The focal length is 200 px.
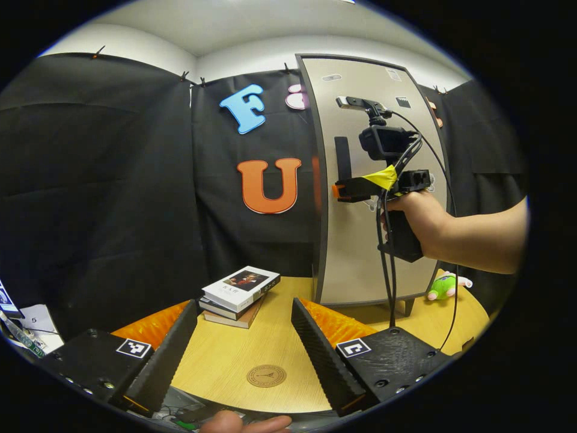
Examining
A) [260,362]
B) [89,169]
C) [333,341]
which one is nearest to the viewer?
[333,341]

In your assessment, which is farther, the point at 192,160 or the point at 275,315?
the point at 192,160

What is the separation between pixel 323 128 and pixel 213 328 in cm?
70.6

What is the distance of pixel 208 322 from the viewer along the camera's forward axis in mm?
508

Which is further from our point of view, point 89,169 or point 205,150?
point 205,150

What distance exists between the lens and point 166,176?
0.750 metres

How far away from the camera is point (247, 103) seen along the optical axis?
856 millimetres

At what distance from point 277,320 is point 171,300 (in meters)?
0.642

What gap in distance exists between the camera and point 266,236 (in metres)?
0.938

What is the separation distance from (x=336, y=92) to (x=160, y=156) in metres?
0.790

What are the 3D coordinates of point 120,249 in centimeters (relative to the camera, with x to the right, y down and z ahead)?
(-71.7, 16.9, 58.7)

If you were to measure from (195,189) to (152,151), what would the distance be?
327 millimetres

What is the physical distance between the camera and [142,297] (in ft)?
2.175

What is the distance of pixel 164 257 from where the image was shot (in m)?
0.766

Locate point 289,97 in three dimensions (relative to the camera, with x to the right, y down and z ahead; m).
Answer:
(0.042, -0.711, 0.839)

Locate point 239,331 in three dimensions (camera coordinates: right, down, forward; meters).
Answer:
(-0.131, 0.405, 0.482)

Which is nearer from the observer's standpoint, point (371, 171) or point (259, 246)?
point (371, 171)

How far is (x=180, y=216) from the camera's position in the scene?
2.725ft

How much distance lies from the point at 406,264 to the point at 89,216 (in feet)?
3.663

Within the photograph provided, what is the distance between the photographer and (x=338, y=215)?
43.1 centimetres

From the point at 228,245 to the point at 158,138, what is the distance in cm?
72.8

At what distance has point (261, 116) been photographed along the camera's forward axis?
870mm

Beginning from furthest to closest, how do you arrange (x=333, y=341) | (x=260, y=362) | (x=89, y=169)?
1. (x=89, y=169)
2. (x=260, y=362)
3. (x=333, y=341)
